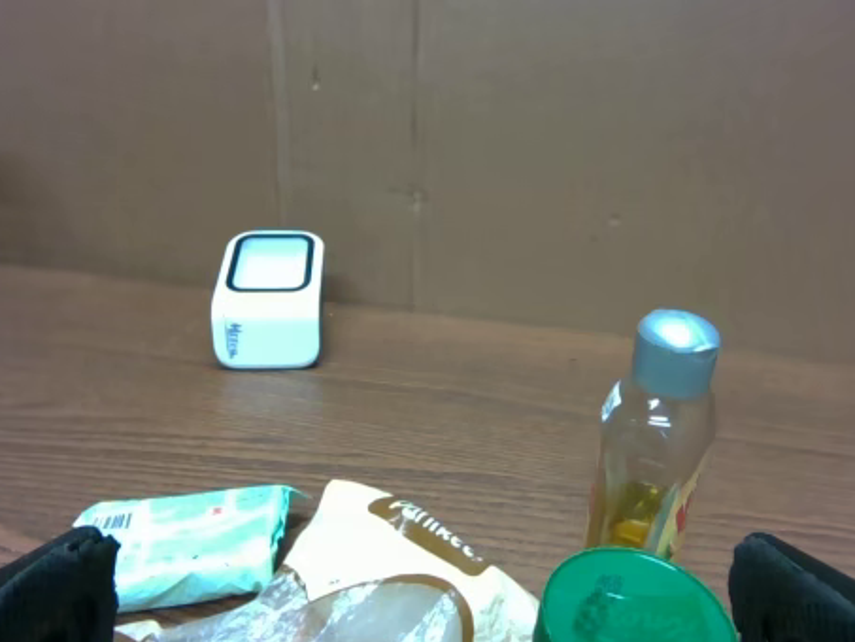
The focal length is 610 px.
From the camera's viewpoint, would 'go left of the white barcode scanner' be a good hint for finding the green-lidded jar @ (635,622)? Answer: No
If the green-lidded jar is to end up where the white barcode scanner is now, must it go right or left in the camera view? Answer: Left
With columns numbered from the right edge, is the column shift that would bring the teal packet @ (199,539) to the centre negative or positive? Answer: Negative
